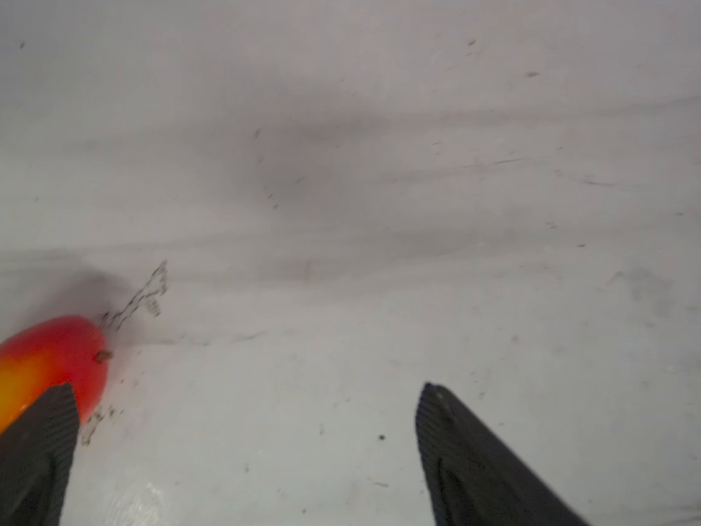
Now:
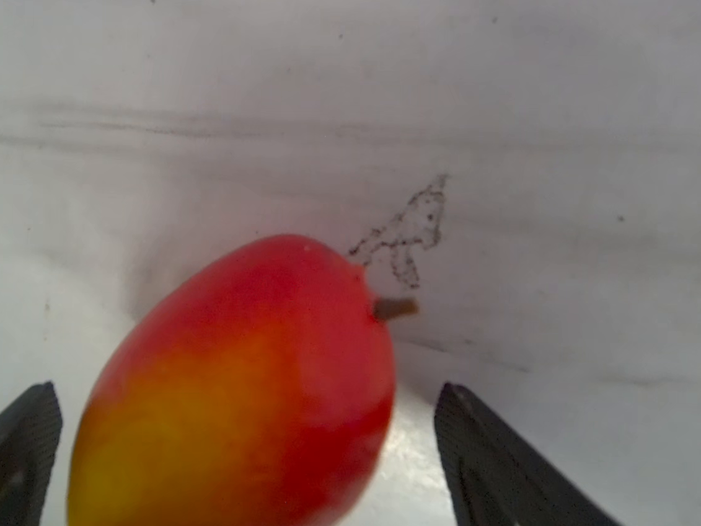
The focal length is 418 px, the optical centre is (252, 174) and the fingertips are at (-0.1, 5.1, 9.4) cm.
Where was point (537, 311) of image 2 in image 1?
[207, 314]
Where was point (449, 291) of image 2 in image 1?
[172, 313]
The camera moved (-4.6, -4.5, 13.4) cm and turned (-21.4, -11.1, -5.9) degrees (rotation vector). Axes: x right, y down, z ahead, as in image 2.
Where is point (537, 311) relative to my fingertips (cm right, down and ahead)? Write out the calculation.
In image 1: (207, 314)
Lens distortion: small
Corrected for the turn = (207, 314) rotated by (21.4, 11.1, 5.9) degrees = (284, 152)
Shift in x = 284 − 537 = -253 px
Pixels from centre = 284 − 252 = 32 px
Depth = (focal length × move right − pixels from centre × move ahead) / shift = (418 × (-4.6) − 32 × 13.4) / (-253) = (-1922.8 − 428.8) / (-253) = -2351.6 / (-253) = 9.3 cm
Right of the camera ≈ 6.4 cm
Down from the camera ≈ 2.9 cm
From the fingertips = (right, down, depth) − fingertips = (6.4, 2.9, 9.3) − (-0.1, 5.1, 9.4) = (6.5, -2.2, -0.1) cm
Between the fingers? no
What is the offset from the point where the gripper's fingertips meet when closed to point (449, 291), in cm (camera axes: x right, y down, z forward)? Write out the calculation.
In image 1: (172, 313)
Lens distortion: small
Corrected for the turn = (172, 313) rotated by (21.4, 11.1, 5.9) degrees = (251, 147)
Shift in x = 251 − 449 = -198 px
Pixels from centre = 251 − 252 = -1 px
Depth = (focal length × move right − pixels from centre × move ahead) / shift = (418 × (-4.6) − (-1) × 13.4) / (-198) = (-1922.8 − (-13.4)) / (-198) = -1909.4 / (-198) = 9.6 cm
Right of the camera ≈ 4.5 cm
Down from the camera ≈ 2.5 cm
From the fingertips = (right, down, depth) − fingertips = (4.5, 2.5, 9.6) − (-0.1, 5.1, 9.4) = (4.6, -2.6, 0.2) cm
Between the fingers? no
